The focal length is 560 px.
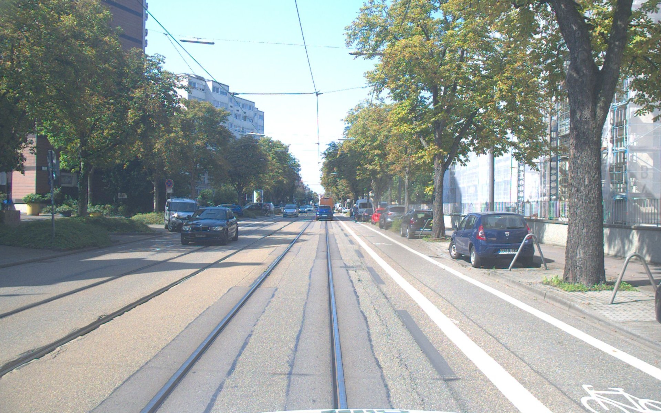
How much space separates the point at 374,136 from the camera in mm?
43652

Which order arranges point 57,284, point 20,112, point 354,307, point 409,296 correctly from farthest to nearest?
point 20,112 → point 57,284 → point 409,296 → point 354,307

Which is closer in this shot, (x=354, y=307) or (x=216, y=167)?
(x=354, y=307)

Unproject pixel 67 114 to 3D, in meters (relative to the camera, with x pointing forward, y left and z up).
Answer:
(23.88, 11.51, 3.65)

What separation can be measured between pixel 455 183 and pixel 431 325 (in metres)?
64.4

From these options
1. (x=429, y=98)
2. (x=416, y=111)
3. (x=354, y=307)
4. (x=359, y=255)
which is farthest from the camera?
(x=416, y=111)

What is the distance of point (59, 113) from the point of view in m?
24.4

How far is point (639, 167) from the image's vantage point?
2637 cm

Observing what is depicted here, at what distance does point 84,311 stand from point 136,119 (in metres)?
19.6

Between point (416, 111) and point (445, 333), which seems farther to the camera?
point (416, 111)

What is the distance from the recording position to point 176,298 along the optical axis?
9350 millimetres

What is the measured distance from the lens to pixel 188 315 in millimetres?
7892

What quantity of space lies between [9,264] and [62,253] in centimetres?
324

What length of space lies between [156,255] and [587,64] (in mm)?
13230

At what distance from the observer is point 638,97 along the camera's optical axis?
1381cm

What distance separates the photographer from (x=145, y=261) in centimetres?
1565

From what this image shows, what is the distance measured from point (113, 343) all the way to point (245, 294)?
371cm

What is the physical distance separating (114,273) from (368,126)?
34.1 m

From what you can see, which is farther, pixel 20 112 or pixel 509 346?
pixel 20 112

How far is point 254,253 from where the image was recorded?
18.6m

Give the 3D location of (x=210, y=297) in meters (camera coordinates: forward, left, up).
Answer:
(9.40, 2.12, -1.52)

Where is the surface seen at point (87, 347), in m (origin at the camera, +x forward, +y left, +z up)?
(6.05, 2.70, -1.50)

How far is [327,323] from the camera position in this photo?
24.6 feet
